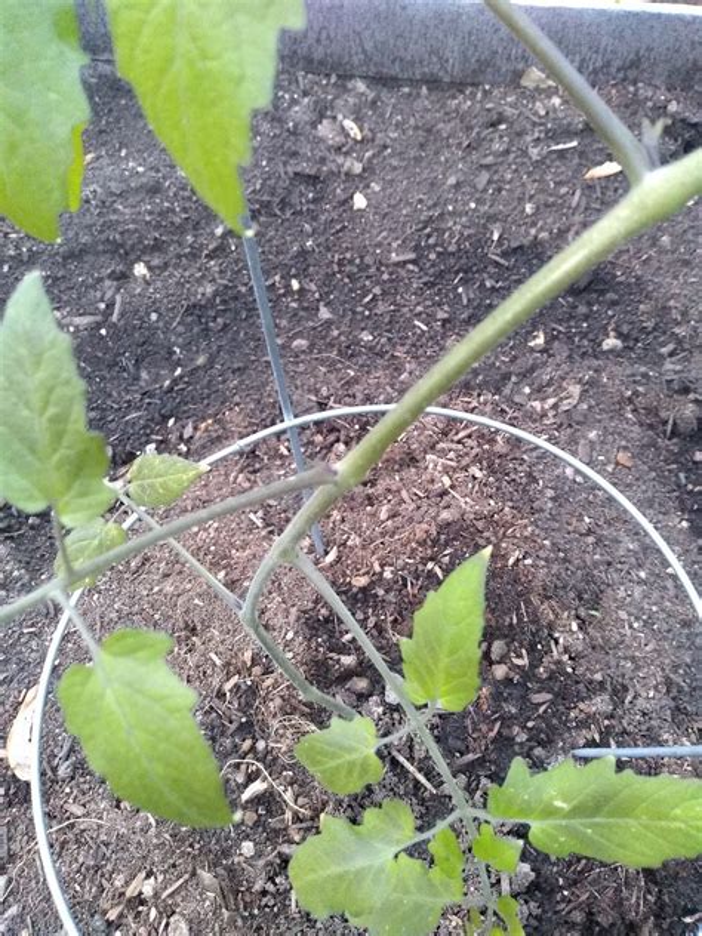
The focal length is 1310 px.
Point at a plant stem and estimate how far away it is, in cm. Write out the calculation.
Pixel: (400, 698)
Edge pixels: (299, 553), (492, 905)
Size in the image = sqrt((492 - 299)^2 + (905 - 553)^2) = 401 px
Real size ≈ 15.2 cm
Distance = focal length * real size / size in the image = 1310 * 15.2 / 401 = 49.7 cm
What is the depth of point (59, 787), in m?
0.698
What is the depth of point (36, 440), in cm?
40.3
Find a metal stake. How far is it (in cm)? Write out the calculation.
Pixel: (274, 357)
Edge pixels: (248, 212), (322, 556)
Size in the image = sqrt((322 - 248)^2 + (556 - 212)^2) = 352 px
Real size ≈ 16.2 cm
Distance = focal length * real size / size in the image = 1310 * 16.2 / 352 = 60.3 cm
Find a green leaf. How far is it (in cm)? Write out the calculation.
Pixel: (144, 730)
Edge pixels: (99, 649), (203, 827)
Size in the image = sqrt((203 - 99)^2 + (827 - 649)^2) = 206 px
Real size ≈ 6.1 cm
Distance = focal length * real size / size in the image = 1310 * 6.1 / 206 = 38.8 cm
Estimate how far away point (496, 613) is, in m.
0.711
